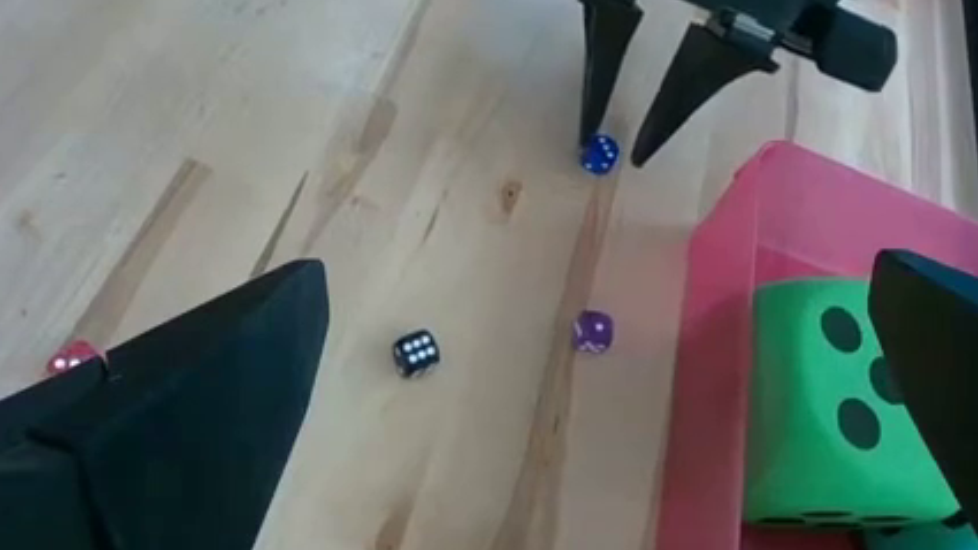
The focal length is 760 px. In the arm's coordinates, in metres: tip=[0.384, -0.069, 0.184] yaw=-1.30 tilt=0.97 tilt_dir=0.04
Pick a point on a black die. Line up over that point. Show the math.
Black die: at (415, 348)
Spot straight below the gripper: (400, 511)
Offset right in the picture ≈ -0.003 m
Offset up in the picture ≈ 0.054 m
Picture right, in the arm's axes = (cos(yaw), sin(yaw)) = (cos(-1.30), sin(-1.30)) = (0.267, -0.964)
Picture up, in the arm's axes = (-sin(yaw), cos(yaw)) = (0.964, 0.267)
Move = offset right × picture right + offset up × picture up = -0.003 × (0.267, -0.964) + 0.054 × (0.964, 0.267) = (0.051, 0.017) m
Target = tip + move = (0.384, -0.069) + (0.051, 0.017) = (0.435, -0.052) m
Distance to move = √(0.051² + 0.017²) = 0.054 m
Lined up before the move (within 0.02 m)? 0.054 ≥ 0.02, so no
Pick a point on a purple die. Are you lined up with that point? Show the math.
Purple die: at (592, 323)
Spot straight below the gripper: (400, 511)
Offset right in the picture ≈ 0.069 m
Offset up in the picture ≈ 0.074 m
Picture right, in the arm's axes = (cos(yaw), sin(yaw)) = (cos(-1.30), sin(-1.30)) = (0.267, -0.964)
Picture up, in the arm's axes = (-sin(yaw), cos(yaw)) = (0.964, 0.267)
Move = offset right × picture right + offset up × picture up = 0.069 × (0.267, -0.964) + 0.074 × (0.964, 0.267) = (0.090, -0.047) m
Target = tip + move = (0.384, -0.069) + (0.090, -0.047) = (0.474, -0.116) m
Distance to move = √(0.090² + (-0.047)²) = 0.102 m
Lined up (within 0.02 m)? 0.102 ≥ 0.02, so no
